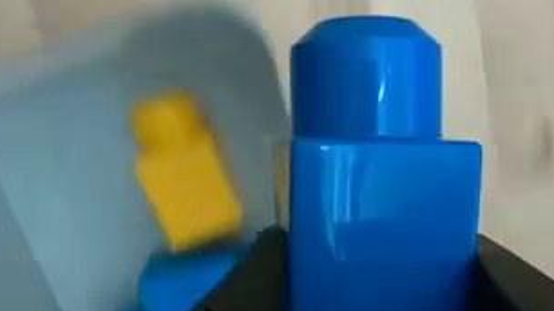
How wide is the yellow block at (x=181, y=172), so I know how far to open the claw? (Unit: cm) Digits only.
3.2
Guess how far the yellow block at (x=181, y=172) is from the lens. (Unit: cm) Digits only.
22.6
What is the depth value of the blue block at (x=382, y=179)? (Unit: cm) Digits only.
8.9
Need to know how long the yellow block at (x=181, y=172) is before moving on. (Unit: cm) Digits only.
6.1
